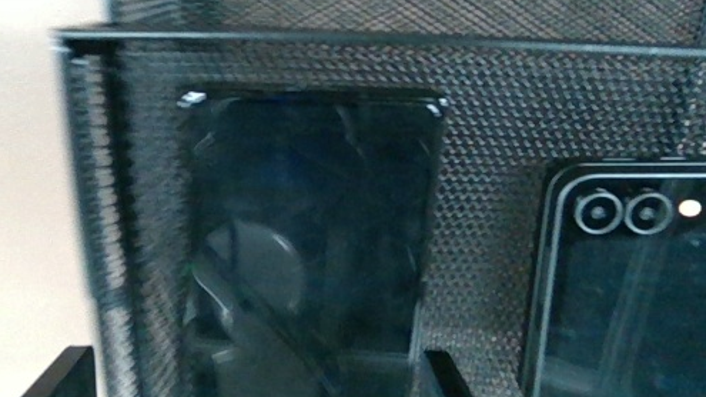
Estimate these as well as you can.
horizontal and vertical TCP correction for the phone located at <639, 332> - 11.1 cm to the right; 1.0 cm up
